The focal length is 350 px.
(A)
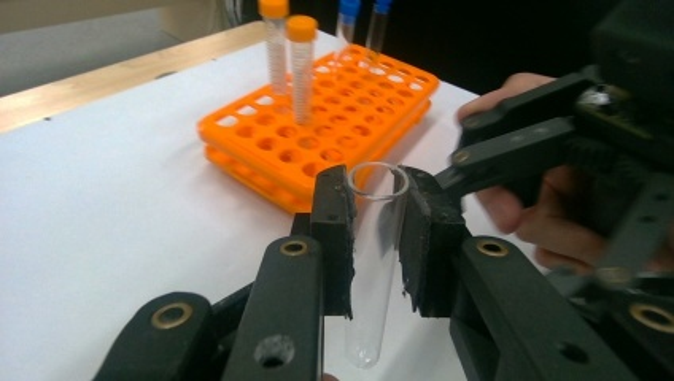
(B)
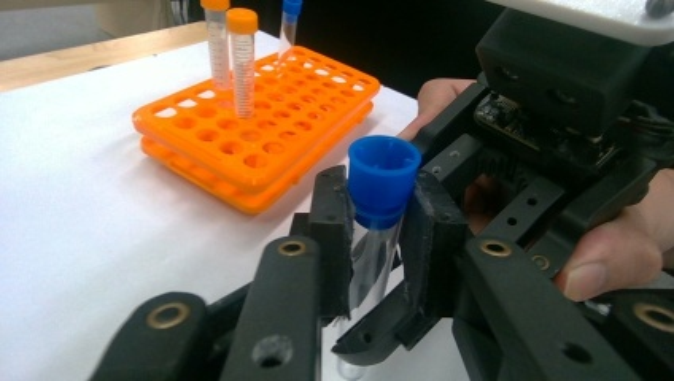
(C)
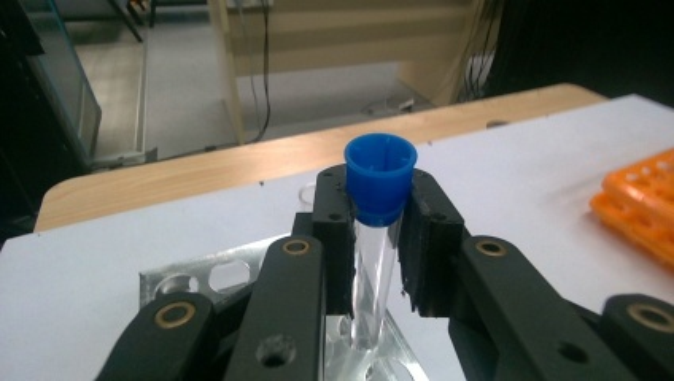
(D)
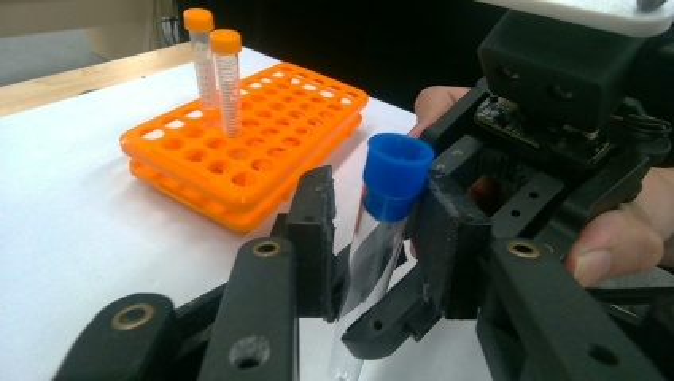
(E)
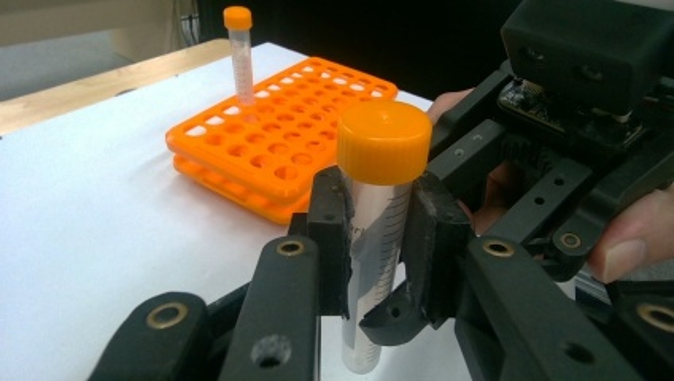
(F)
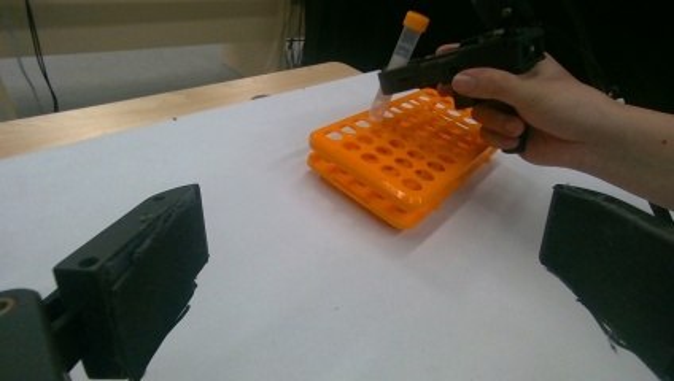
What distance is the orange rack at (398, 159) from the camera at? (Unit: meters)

0.319

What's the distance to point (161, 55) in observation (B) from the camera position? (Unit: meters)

0.438

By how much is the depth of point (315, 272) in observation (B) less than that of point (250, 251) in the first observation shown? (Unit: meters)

0.186

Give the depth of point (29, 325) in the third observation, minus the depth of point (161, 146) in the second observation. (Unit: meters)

-0.064

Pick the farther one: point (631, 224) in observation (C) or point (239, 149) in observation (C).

point (239, 149) in observation (C)

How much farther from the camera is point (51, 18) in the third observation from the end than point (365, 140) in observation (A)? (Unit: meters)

1.020

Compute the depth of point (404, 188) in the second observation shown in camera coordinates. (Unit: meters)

0.090

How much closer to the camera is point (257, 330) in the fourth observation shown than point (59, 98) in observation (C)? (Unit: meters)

1.098

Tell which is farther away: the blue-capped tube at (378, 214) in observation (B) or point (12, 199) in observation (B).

point (12, 199) in observation (B)

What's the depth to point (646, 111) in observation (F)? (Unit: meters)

0.276

